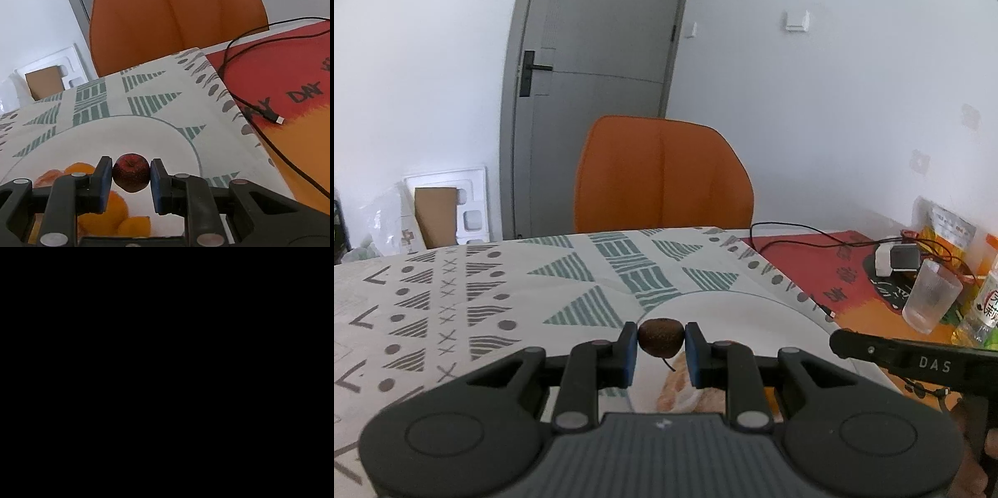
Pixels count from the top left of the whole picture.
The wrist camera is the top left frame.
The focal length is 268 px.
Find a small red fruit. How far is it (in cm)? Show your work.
Pixel: (131, 171)
Opposite edges: (131, 153), (131, 192)
Apparent size = 192 − 153 = 39 px
True size ≈ 1.9 cm
Depth = focal length × true size ÷ apparent size = 268 × 1.9 ÷ 39 = 13.1 cm
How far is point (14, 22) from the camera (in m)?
1.54
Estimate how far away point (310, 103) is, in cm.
25.8
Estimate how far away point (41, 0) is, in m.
1.50
